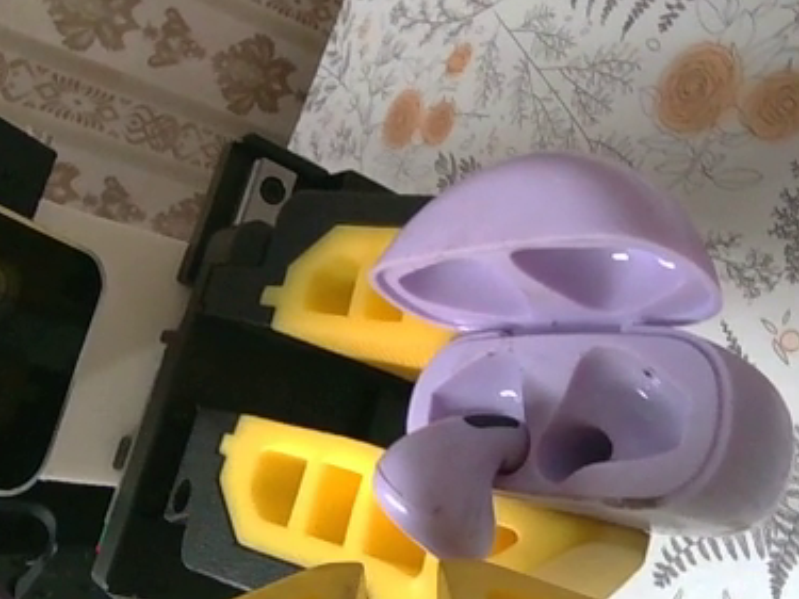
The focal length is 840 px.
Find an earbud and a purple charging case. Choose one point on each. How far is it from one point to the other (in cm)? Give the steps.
Earbud: at (435, 478), depth ~ 9.2 cm
Purple charging case: at (567, 271), depth ~ 9.7 cm
Offset in the image plane ~ 2.8 cm
Depth offset = 9.7 - 9.2 = 0.5 cm
Distance = sqrt(offset in the image plane**2 + depth offset**2) = sqrt(2.8**2 + 0.5**2) = 2.8 cm
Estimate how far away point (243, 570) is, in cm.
12.6
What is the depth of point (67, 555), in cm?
26.7
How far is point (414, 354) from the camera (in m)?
0.129
